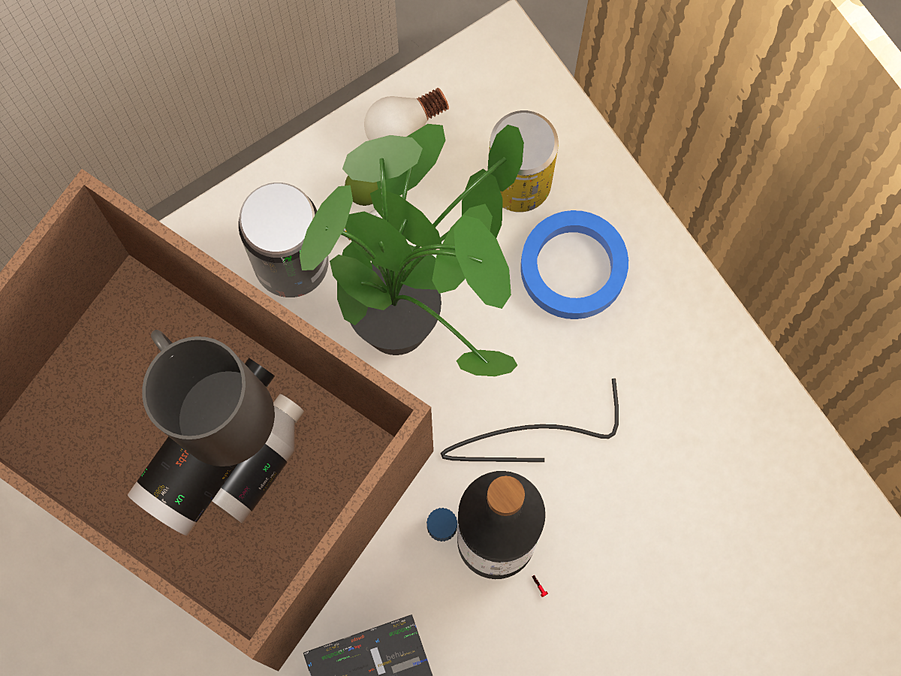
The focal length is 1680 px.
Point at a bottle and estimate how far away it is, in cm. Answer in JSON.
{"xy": [499, 523], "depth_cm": 140.7}
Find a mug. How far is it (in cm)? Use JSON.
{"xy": [206, 399], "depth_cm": 154.0}
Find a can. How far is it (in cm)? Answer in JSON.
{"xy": [534, 160], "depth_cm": 160.7}
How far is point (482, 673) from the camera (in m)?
1.613
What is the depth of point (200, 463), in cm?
153.6
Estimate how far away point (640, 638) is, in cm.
162.0
